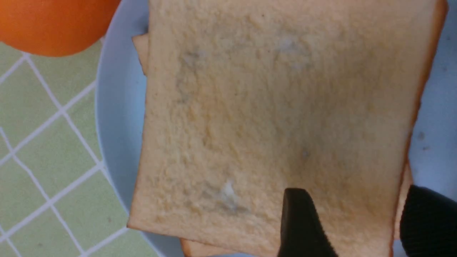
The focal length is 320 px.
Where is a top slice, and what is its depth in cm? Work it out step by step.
Location: (250, 106)
Opposite edges: (144, 128), (412, 128)
Apparent span = 412 - 144 = 268 px
Real span ≈ 10.9 cm
Depth = focal length × real span / apparent span = 320 × 10.9 / 268 = 13.0 cm
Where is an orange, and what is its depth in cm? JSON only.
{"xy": [53, 21], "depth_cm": 15.0}
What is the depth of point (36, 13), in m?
0.144
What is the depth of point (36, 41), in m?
0.156
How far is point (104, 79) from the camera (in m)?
0.162
